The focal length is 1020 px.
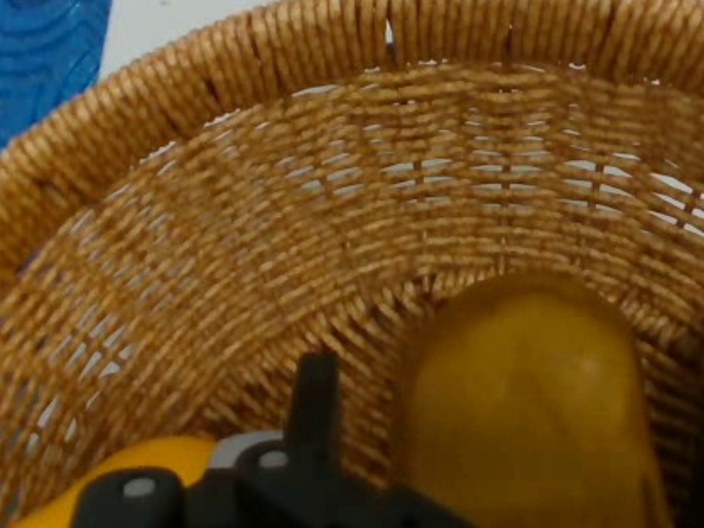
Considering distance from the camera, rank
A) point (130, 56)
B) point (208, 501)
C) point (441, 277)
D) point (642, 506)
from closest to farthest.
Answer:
point (208, 501) → point (642, 506) → point (441, 277) → point (130, 56)

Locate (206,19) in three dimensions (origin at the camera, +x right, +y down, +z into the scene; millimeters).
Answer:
(-47, -80, 337)

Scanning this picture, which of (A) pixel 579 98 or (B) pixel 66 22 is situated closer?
(A) pixel 579 98

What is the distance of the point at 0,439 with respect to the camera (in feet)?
0.80

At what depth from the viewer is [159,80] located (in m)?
0.22

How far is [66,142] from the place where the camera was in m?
0.22

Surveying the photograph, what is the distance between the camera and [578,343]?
0.20 metres

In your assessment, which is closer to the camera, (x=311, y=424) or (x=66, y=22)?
(x=311, y=424)

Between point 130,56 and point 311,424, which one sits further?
point 130,56

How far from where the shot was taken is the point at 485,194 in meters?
0.25

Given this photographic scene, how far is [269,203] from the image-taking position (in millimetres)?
249

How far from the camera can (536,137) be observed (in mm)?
235

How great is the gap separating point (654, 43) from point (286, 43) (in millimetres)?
75

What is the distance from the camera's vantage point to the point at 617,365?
0.20 meters

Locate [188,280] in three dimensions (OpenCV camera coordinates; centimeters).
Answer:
(-4.0, 0.4, 25.3)

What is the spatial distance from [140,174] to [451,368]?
84mm

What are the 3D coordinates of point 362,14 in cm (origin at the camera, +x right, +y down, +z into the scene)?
(0.2, -5.2, 21.2)

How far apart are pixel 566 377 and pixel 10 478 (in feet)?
0.45

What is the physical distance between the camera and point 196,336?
259 mm

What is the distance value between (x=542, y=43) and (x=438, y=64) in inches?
0.94

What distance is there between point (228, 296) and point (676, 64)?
0.395ft

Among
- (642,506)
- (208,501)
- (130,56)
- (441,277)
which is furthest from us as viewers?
(130,56)

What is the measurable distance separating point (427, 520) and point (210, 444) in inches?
4.11
